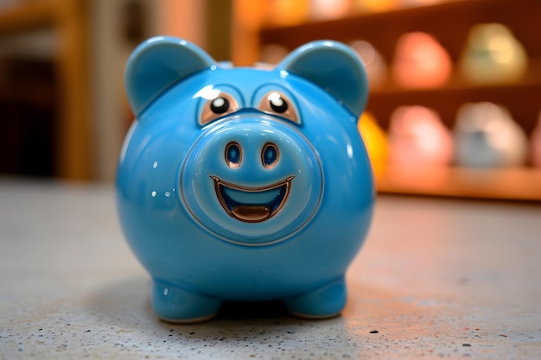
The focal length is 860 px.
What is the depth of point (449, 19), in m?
1.358
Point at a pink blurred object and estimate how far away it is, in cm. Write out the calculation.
Location: (418, 138)
Edge pixels: (391, 119), (451, 159)
Apparent size = √((451 - 391)² + (159 - 119)²) = 72 px
Physical size ≈ 11.1 cm
Depth = focal length × physical size / apparent size = 860 × 11.1 / 72 = 132.6 cm
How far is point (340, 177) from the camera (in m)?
0.606
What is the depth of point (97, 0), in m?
1.678
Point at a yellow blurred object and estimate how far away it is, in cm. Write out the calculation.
Location: (493, 55)
Edge pixels: (465, 47), (526, 65)
Apparent size = √((526 - 465)² + (65 - 47)²) = 64 px
Physical size ≈ 9.2 cm
Depth = focal length × physical size / apparent size = 860 × 9.2 / 64 = 123.6 cm
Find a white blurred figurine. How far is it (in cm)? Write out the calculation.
Location: (488, 137)
Edge pixels: (456, 120), (525, 156)
Apparent size = √((525 - 456)² + (156 - 120)²) = 78 px
Physical size ≈ 11.3 cm
Depth = focal length × physical size / apparent size = 860 × 11.3 / 78 = 124.6 cm
